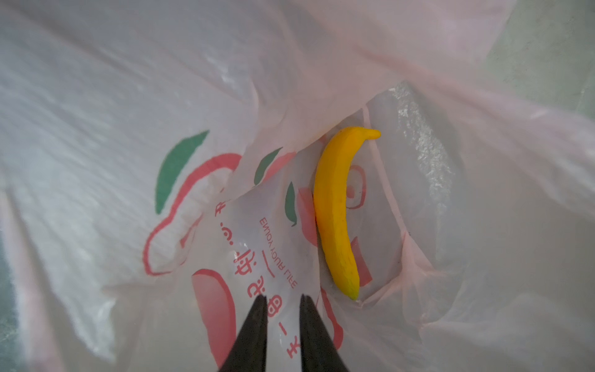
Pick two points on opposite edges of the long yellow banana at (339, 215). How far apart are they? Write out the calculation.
Actual size ≈ 15.2 cm
Edge pixels: (331, 274), (352, 127)
Size in pixels = √((352 − 331)² + (274 − 127)²) = 148 px
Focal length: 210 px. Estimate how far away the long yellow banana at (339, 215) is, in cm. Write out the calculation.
Distance from the camera = focal length × actual size ÷ size in pixels = 210 × 15.2 ÷ 148 = 21.6 cm
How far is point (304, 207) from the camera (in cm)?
21.9
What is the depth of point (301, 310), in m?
0.081
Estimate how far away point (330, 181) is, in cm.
21.0
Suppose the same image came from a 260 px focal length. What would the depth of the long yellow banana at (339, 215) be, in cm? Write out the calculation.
Distance from the camera = focal length × actual size ÷ size in pixels = 260 × 15.2 ÷ 148 = 26.7 cm
